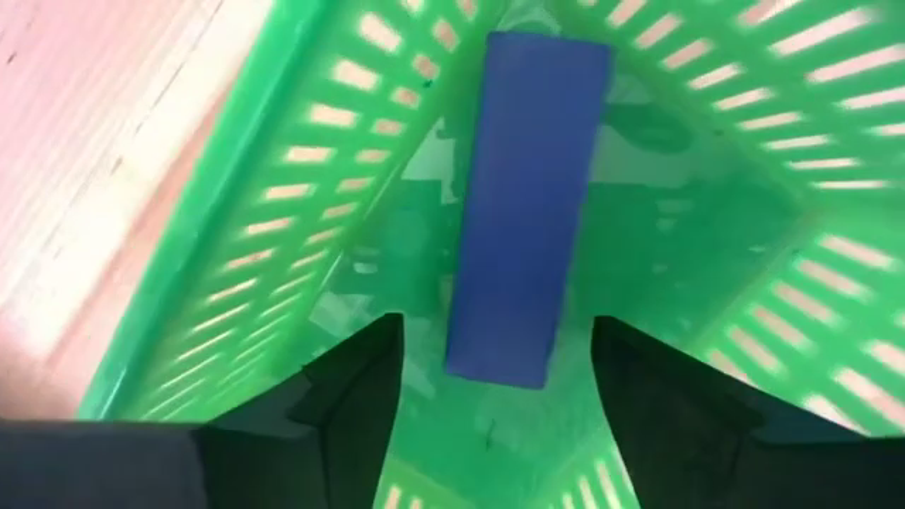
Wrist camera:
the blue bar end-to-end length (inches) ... 3.3
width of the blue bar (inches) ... 1.1
